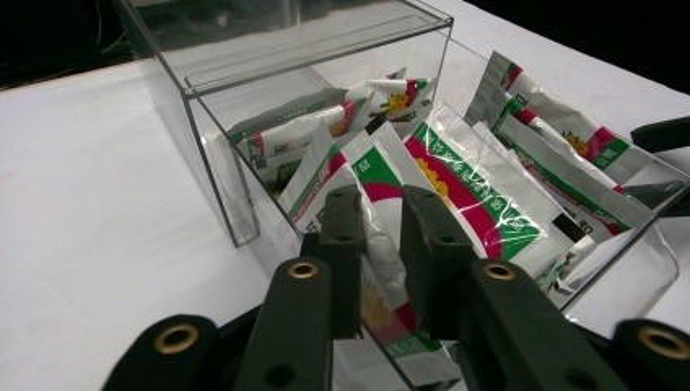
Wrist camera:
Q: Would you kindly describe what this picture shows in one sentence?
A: A black gripper reaches toward a clear plastic container filled with white, green and pink packets on a white surface.
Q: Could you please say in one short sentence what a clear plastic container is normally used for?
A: It is normally used for storing things while keeping them visible.
Q: Report the depth value at the packets @ [479, 188]. (in centimetres) Return JSON.
A: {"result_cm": 13.1}
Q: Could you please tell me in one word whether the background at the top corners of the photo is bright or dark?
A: Dark
